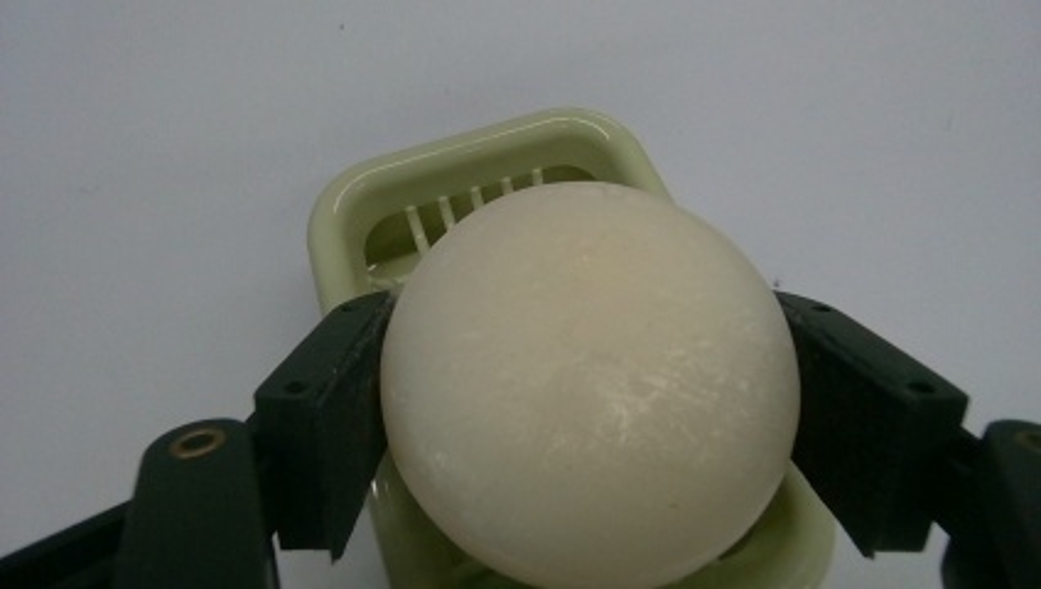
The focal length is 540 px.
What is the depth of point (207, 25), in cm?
19.4
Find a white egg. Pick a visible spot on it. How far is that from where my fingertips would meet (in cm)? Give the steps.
Where the fingertips would meet: pixel (566, 330), depth ~ 11.4 cm
White egg: pixel (590, 374), depth ~ 7.2 cm
Forward = object depth - fingertip depth = 7.2 - 11.4 = -4.2 cm
Right of the fingertips ~ 0.0 cm
Down from the fingertips ~ 0.3 cm
Distance = sqrt(forward**2 + right**2 + down**2) = sqrt((-4.2)**2 + 0.0**2 + 0.3**2) = 4.2 cm
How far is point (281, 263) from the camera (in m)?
0.157
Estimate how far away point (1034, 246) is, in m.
0.161
